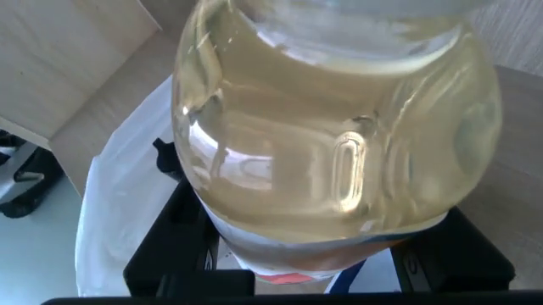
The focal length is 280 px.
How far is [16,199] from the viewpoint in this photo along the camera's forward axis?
4.843ft

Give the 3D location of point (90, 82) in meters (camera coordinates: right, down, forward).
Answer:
(-0.373, -0.138, 0.565)

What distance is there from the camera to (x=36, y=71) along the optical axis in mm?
496

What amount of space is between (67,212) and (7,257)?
0.361 meters

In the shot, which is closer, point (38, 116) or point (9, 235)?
point (38, 116)

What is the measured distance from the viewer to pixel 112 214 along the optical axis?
0.275m

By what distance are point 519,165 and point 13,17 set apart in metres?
0.734

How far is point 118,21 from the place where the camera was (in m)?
0.548

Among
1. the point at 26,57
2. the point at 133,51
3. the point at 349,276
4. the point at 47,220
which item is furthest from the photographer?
the point at 47,220

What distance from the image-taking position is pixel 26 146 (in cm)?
148.3

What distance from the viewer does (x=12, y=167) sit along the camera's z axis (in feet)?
4.763

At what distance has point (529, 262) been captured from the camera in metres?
0.246

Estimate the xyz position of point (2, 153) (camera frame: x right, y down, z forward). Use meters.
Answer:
(-1.468, 0.027, 1.493)

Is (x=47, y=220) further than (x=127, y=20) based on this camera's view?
Yes

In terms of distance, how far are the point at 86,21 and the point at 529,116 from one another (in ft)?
2.286

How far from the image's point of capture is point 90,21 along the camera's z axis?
51.5cm

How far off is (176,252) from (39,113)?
63.5 cm

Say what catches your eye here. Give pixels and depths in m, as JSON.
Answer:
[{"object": "bag", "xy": [119, 195], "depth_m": 0.284}]
